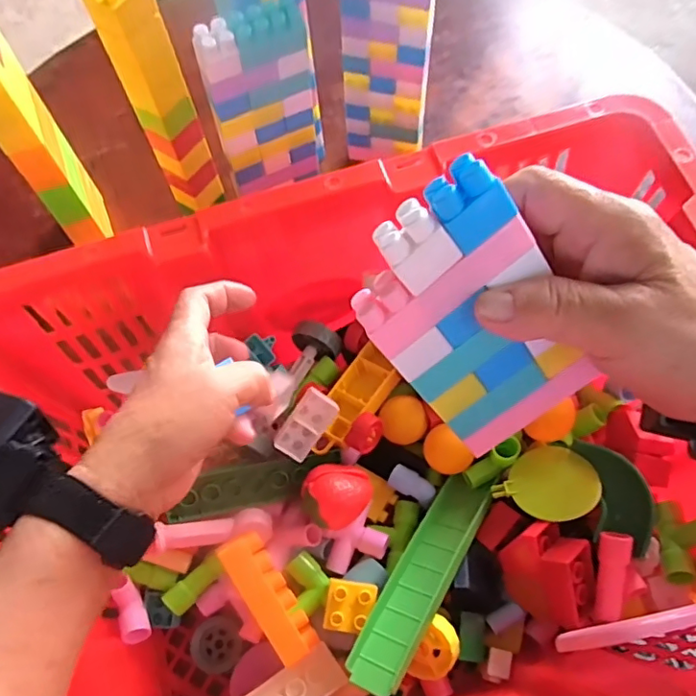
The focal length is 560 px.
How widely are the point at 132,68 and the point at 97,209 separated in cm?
17.0

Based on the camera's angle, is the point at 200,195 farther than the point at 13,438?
Yes

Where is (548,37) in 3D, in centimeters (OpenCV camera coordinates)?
(21.2, -31.3, 66.3)

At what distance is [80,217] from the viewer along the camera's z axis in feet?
1.665

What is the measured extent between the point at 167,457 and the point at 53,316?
0.180m

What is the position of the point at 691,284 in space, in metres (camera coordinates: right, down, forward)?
(0.119, -0.019, 0.199)

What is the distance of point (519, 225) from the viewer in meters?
0.216

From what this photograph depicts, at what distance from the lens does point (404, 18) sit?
1.588ft

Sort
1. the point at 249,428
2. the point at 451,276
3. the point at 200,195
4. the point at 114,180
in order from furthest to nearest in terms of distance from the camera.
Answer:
the point at 114,180 → the point at 200,195 → the point at 249,428 → the point at 451,276

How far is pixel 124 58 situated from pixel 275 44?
0.348 ft

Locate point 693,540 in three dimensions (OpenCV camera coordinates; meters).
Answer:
(0.219, 0.124, 0.333)

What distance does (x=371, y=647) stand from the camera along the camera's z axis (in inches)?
12.64

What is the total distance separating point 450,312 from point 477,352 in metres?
0.023

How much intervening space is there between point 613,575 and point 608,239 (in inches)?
9.18

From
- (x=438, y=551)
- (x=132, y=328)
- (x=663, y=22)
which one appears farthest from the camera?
(x=663, y=22)

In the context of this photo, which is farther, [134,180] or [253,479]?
[134,180]

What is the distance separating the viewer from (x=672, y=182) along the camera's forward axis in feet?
1.186

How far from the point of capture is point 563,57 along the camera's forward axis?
0.644 meters

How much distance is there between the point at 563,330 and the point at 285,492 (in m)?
0.247

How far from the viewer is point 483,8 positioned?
692 mm

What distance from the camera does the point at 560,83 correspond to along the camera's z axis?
629mm

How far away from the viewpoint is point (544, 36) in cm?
66.4

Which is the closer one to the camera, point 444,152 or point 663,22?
point 444,152
